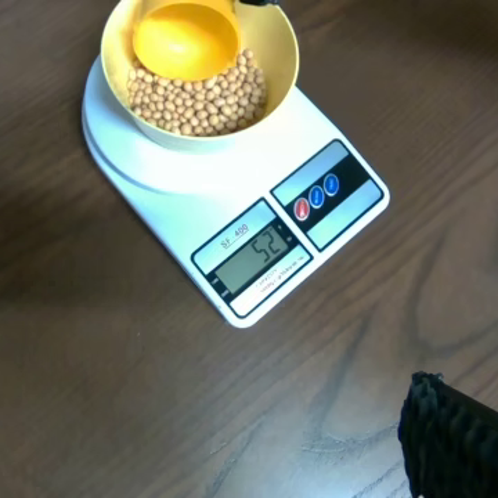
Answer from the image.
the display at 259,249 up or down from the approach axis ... down
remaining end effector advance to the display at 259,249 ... 20.5 cm
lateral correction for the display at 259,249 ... right
